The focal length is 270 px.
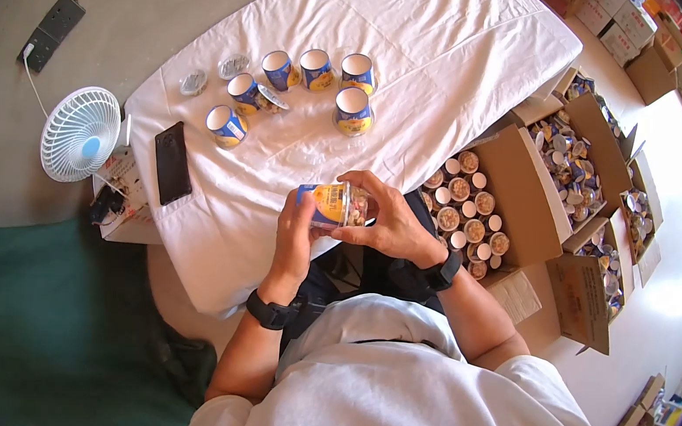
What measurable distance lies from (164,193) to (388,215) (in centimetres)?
40.8

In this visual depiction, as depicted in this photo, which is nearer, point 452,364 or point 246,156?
point 452,364

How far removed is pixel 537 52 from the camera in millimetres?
430

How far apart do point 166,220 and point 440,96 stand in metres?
0.548

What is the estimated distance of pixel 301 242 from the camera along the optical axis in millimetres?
291

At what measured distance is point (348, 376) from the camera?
24.8 cm

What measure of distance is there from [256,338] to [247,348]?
1.9cm

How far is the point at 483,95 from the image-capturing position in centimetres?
40.9

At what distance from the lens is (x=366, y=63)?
0.382m

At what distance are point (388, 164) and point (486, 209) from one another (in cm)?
48.2

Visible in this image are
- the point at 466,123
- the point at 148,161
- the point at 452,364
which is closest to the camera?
the point at 452,364

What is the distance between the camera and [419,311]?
0.413 metres

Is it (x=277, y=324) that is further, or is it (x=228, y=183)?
(x=228, y=183)

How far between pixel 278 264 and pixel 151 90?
1.837ft

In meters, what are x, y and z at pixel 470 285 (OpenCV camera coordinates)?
(0.165, 0.091, 0.306)

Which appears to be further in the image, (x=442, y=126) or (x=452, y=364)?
(x=442, y=126)

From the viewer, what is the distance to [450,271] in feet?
0.980

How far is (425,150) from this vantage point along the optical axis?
406 mm

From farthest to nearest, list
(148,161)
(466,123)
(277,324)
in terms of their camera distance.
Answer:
(148,161) > (466,123) > (277,324)

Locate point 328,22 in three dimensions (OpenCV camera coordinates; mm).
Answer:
(-22, -407, 473)

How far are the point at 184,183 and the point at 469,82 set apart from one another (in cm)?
55.8

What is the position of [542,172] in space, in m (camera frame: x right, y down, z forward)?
(0.603, -0.122, 0.636)

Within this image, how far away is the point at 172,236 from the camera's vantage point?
41.6cm
